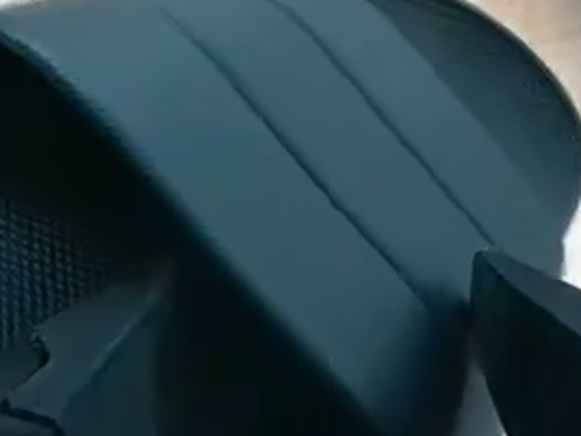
Q: Does the spot at pixel (79, 55) sit beyond the 3 inches mark from the camera?
A: yes
Q: quick q: the spot at pixel (317, 81) under 2.2 inches from the cam?
A: no
Q: Compared with the spot at pixel (543, 33), is the spot at pixel (282, 191) farther from the camera?
A: no
